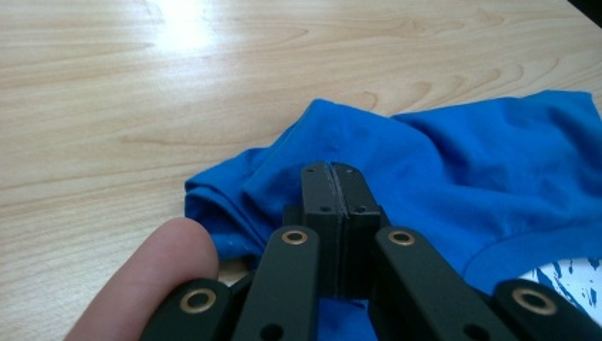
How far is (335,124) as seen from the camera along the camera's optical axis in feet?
0.504

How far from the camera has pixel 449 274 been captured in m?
0.059

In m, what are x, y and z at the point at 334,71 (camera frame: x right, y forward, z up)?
(0.021, 0.192, 0.062)

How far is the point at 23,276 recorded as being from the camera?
9.8 cm

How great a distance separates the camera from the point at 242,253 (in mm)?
100

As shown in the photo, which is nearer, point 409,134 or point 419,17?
point 409,134

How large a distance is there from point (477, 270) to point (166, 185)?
138 millimetres

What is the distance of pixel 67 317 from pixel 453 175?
180 millimetres

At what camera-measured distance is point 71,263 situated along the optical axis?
104 millimetres

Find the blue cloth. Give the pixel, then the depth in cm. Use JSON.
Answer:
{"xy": [439, 164], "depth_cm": 16.9}

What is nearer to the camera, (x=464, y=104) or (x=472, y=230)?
(x=472, y=230)

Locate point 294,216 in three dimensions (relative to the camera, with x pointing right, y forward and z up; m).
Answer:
(-0.002, 0.089, -0.013)

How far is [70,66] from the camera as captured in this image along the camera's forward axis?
14.3 cm

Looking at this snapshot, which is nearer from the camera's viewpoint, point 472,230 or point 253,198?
point 253,198

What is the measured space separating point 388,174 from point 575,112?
0.151 m

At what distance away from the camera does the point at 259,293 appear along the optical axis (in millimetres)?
55

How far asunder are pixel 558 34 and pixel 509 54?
11.2 cm

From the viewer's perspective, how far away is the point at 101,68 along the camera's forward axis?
14.7cm
